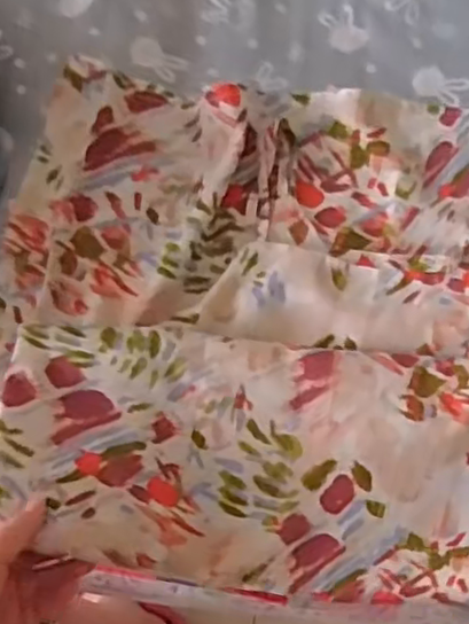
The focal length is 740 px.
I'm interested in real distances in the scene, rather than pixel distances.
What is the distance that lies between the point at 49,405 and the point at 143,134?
0.23m

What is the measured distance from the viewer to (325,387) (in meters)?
0.54

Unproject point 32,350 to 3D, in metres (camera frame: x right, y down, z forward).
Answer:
(-0.143, 0.030, 0.543)

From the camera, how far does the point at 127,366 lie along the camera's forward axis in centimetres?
54.2

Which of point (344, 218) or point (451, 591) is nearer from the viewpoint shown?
point (451, 591)

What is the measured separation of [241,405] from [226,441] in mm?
29

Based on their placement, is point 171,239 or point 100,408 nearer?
point 100,408

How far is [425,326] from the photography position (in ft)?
1.82

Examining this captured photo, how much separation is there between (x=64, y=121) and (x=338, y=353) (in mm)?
282

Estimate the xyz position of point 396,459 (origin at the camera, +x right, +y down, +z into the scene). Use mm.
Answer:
(119, 108, 531)

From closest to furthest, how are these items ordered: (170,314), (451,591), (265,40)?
(451,591)
(170,314)
(265,40)

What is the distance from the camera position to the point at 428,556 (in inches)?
19.86

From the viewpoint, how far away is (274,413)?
544 mm

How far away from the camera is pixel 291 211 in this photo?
609 millimetres

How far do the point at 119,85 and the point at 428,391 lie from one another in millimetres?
341

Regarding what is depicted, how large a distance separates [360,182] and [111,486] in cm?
30.5

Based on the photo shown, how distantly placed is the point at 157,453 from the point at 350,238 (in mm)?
227

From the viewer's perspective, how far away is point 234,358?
54.9 centimetres

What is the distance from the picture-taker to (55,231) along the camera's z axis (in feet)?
1.97

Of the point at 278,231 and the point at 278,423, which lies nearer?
the point at 278,423

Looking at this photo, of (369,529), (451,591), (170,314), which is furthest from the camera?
(170,314)

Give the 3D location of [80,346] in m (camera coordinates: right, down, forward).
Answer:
(-0.110, 0.028, 0.548)

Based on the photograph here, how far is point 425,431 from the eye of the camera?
531 mm
